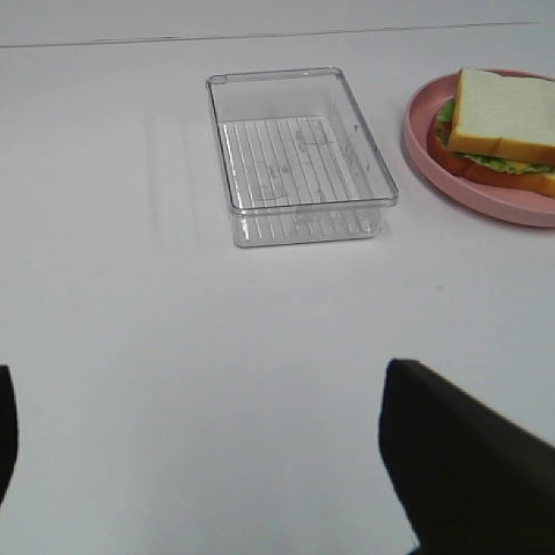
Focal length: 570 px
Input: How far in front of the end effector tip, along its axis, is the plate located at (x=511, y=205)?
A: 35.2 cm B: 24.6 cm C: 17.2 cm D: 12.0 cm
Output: A
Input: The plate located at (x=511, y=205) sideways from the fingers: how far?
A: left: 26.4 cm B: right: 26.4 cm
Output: B
